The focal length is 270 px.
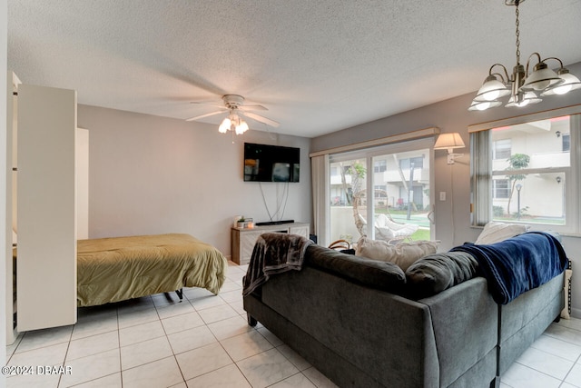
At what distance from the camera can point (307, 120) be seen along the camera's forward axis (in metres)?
4.46

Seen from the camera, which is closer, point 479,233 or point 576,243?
point 576,243

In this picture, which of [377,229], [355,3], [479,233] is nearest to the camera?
[355,3]

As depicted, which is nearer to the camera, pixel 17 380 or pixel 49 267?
pixel 17 380

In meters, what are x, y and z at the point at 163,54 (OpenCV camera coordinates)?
(-1.11, -1.22, 2.36)

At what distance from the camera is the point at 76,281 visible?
2.39m

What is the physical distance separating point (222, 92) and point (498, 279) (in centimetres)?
309

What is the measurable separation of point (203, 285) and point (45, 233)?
4.89ft

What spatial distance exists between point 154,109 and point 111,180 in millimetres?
1204

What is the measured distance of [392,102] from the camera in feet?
11.8

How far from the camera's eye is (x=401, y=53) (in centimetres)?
235

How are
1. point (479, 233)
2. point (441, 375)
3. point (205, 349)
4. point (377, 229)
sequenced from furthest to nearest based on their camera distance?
point (377, 229)
point (479, 233)
point (205, 349)
point (441, 375)

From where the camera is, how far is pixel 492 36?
2102 millimetres

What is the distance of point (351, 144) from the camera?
4.82 metres

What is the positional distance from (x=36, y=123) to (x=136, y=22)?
1162mm

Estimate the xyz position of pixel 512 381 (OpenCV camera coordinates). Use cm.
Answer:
(146, 123, 177)

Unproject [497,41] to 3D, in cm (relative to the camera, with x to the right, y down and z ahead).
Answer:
(165, -122, 216)

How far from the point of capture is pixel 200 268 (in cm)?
298

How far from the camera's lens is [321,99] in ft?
11.4

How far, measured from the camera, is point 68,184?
2.26 m

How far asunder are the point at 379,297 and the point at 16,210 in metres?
2.76

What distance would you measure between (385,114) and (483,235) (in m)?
2.17

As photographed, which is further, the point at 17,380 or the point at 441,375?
the point at 17,380
